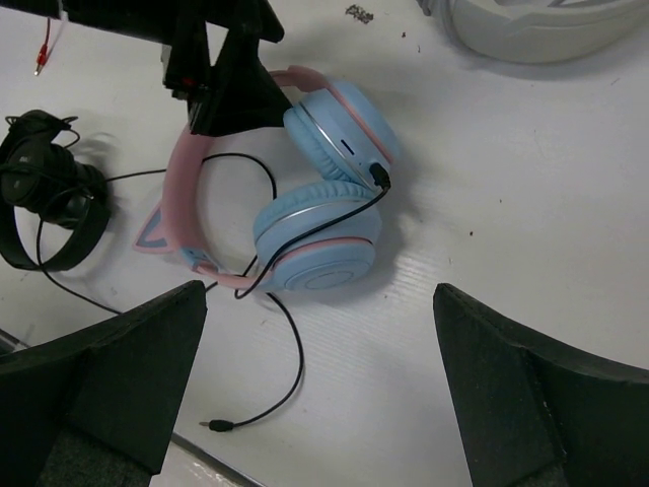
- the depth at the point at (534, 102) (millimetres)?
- Its depth is about 278mm.
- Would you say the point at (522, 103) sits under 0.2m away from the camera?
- No.
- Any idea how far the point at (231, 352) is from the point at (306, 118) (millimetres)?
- They're about 191mm apart.
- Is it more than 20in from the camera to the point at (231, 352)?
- No.
